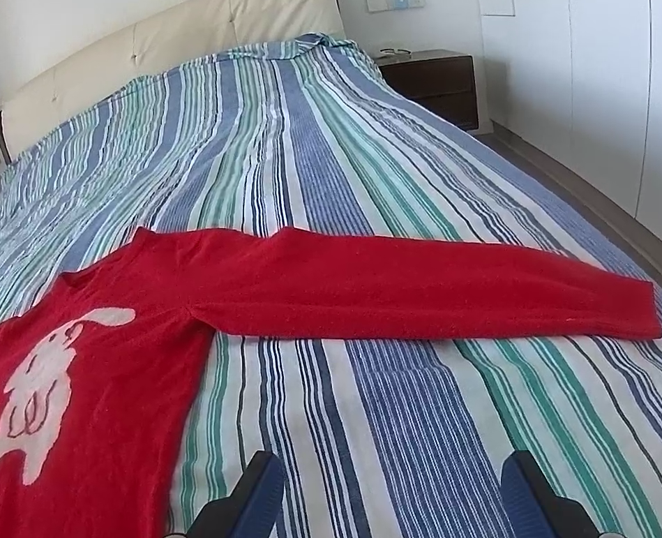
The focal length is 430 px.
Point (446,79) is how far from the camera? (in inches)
61.6

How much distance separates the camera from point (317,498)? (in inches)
7.6

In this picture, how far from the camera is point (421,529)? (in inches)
6.5

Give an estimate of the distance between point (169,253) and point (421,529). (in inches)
15.2

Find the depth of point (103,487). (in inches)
8.9

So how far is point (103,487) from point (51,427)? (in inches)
3.9

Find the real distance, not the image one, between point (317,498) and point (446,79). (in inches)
66.3

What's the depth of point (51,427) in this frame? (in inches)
11.1

